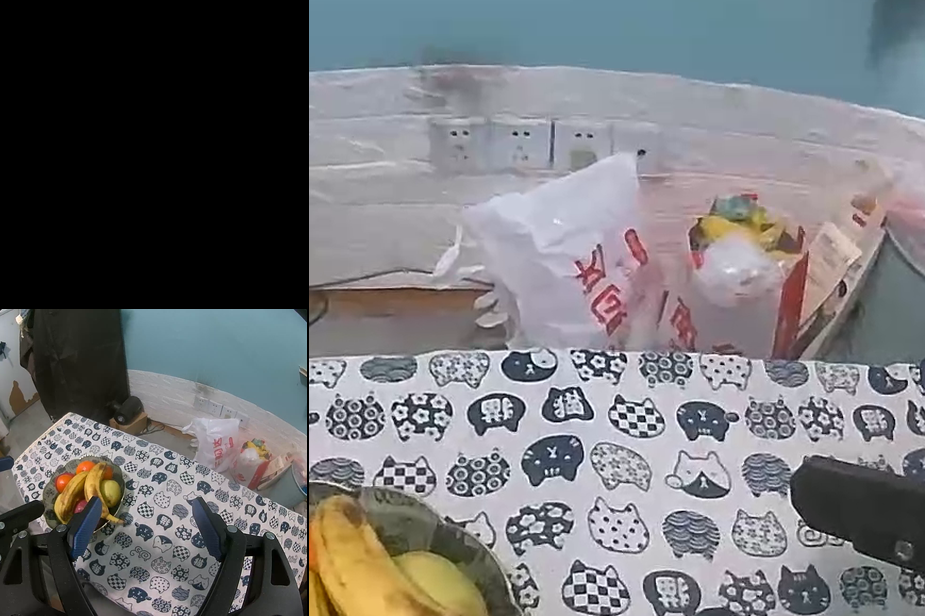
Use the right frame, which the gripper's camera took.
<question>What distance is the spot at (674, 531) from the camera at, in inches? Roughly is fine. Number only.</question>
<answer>16</answer>
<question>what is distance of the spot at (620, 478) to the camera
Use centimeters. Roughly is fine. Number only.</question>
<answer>41</answer>
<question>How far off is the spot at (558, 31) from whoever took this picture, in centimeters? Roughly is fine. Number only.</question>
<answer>82</answer>
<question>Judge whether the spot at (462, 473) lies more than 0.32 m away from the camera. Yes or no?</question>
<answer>Yes</answer>
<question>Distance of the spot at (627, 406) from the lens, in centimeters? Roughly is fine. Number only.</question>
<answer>46</answer>
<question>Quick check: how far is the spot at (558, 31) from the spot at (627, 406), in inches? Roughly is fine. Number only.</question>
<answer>22</answer>
